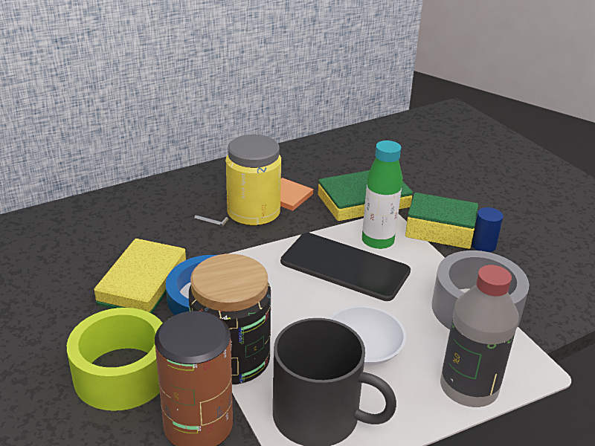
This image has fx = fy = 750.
(1) Please tell me the depth of the can at (195,378) as seen from the camera. Use m. Format: JSON
Solution: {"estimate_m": 0.641}
(2) Report the point-to-point distance between the point at (492,250) and the cylinder at (487,230). Use m. Format: JSON
Solution: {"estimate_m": 0.035}
(3) I want to know how far the sponge at (442,220) is from the tile at (293,194). Use m. Format: JSON
Solution: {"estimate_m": 0.218}
(4) What depth does the camera see the sponge at (442,220) at, in m? Format: JSON
Solution: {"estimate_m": 0.959}
(5) How far would I have to move to get from the point at (363,378) to the can at (195,378) in a straight line, in m? Format: JSON
Solution: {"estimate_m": 0.152}
(6) How far away does the tile at (293,194) sit from the point where this was shot, in m? Format: JSON
Solution: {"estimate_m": 1.058}
(7) Quick one: the cylinder at (487,230) nearer the lens than the point at (363,378)? Format: JSON
Solution: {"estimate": false}
